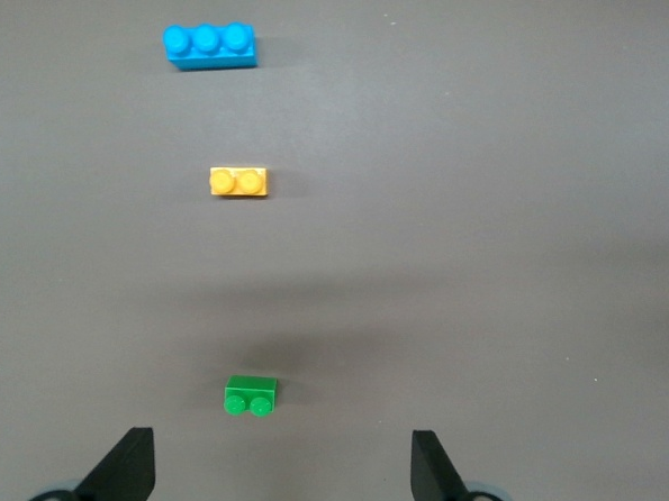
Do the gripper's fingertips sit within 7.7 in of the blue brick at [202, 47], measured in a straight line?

No

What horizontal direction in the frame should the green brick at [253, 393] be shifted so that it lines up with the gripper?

right

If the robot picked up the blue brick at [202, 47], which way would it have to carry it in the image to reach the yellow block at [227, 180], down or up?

down

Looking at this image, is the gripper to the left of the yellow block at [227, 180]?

No

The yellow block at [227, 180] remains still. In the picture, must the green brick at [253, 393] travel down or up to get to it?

up

